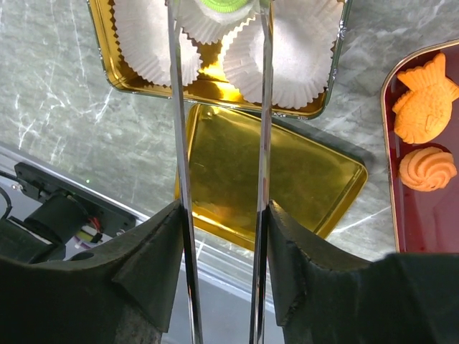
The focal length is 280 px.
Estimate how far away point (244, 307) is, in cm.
47.0
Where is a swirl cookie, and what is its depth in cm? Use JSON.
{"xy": [427, 170], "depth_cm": 22.5}
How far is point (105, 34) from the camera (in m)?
0.21
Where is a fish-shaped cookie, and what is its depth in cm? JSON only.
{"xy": [424, 102], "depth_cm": 19.6}
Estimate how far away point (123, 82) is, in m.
0.23
